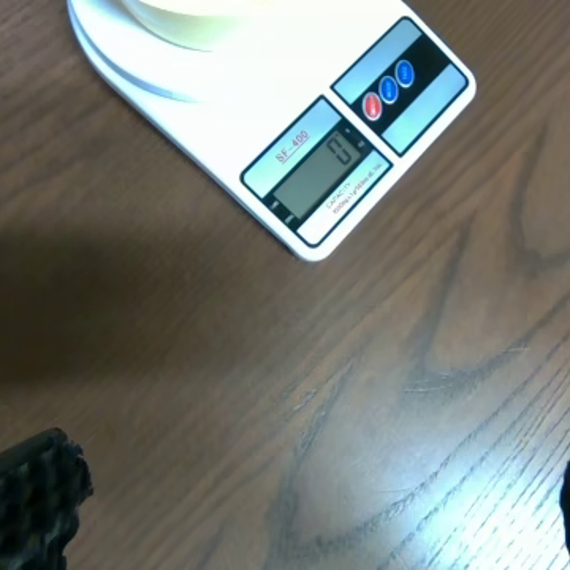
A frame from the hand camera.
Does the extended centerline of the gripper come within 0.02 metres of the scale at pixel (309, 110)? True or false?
False
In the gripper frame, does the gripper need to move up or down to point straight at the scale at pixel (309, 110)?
up
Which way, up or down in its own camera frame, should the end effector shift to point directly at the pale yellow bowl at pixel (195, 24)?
up
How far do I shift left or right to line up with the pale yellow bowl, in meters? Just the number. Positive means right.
-0.059
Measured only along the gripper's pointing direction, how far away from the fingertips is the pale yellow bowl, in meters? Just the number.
0.184
